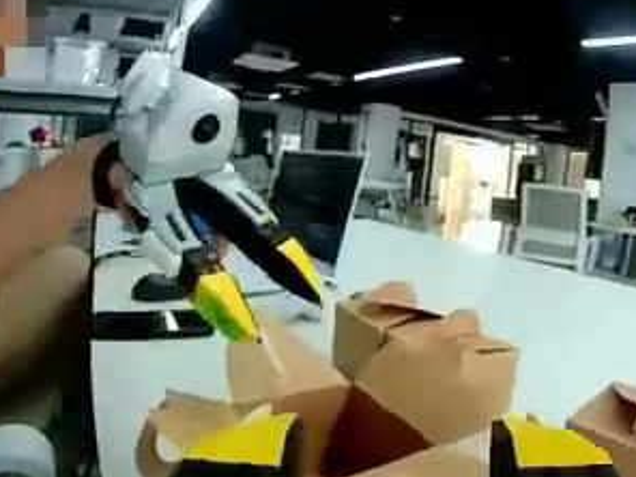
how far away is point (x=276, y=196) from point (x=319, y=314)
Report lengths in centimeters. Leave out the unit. 48.9
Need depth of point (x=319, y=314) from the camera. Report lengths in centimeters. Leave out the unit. 68.8
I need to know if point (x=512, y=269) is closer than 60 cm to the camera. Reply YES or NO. NO
